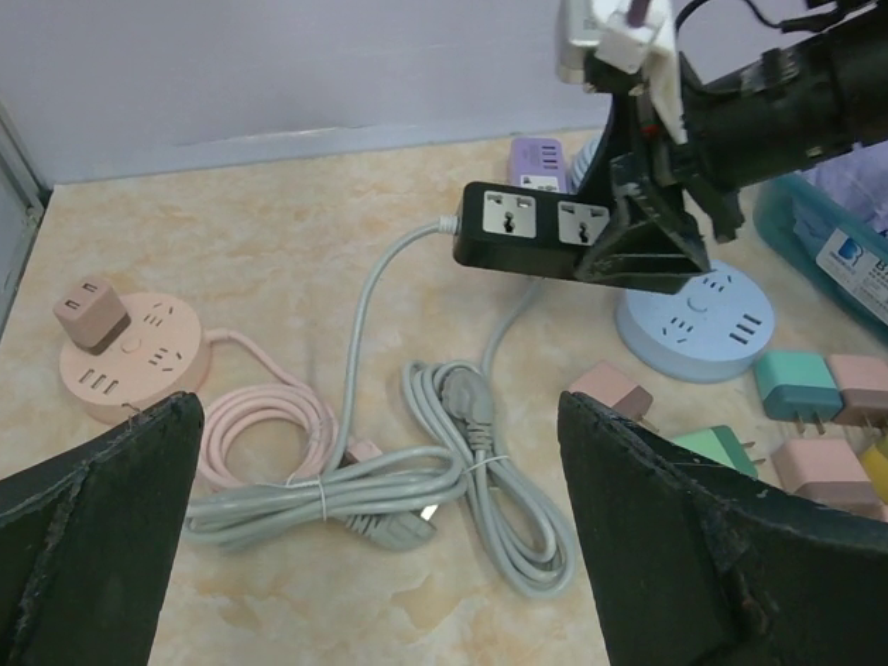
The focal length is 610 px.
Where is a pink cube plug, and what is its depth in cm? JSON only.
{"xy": [86, 312], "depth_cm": 43.8}
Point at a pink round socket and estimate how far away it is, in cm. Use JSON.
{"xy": [140, 359], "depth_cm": 45.7}
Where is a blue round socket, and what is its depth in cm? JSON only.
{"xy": [695, 315], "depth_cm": 45.7}
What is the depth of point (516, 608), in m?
0.36
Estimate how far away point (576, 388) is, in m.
0.43
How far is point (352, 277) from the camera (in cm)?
53.8
